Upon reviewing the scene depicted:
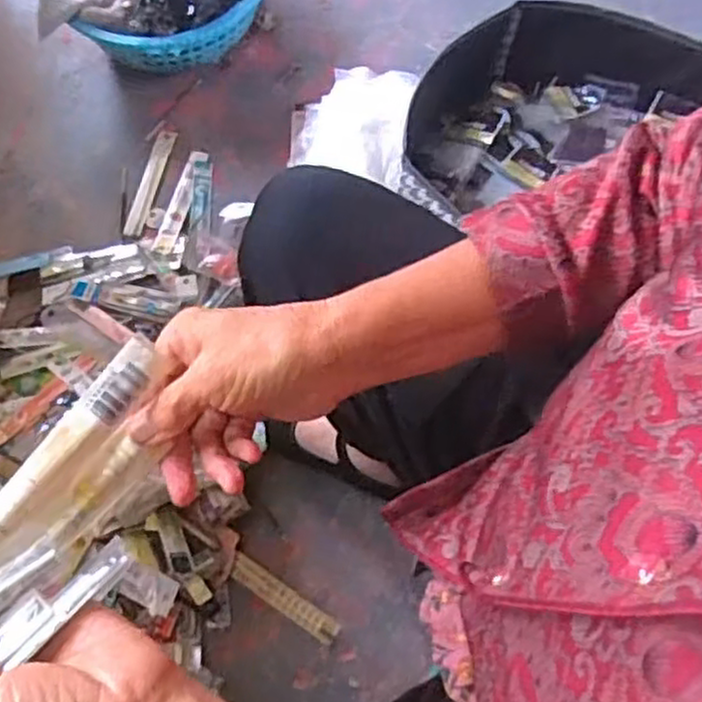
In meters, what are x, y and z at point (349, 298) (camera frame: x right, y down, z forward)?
(-0.004, -0.025, 0.354)

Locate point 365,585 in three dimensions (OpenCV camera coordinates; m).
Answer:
(0.008, 0.252, 0.814)

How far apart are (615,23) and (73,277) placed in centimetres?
74.1

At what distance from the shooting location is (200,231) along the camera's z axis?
0.970 m

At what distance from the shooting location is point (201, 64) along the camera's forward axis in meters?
1.073

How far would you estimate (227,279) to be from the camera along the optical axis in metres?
0.945

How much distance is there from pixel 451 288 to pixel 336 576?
1.762ft

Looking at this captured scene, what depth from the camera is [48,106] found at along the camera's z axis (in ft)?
3.542

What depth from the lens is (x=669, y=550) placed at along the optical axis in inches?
9.13

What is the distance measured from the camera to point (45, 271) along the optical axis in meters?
0.954

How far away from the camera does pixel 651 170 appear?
36.4 cm

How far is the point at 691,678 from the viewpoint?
207mm

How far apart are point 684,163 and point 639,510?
0.180 meters

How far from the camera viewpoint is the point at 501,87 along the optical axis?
0.995 meters

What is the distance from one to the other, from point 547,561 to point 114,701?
0.171 m

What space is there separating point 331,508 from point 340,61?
2.166 ft

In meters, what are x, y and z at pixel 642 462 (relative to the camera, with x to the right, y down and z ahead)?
(0.088, 0.034, 0.246)
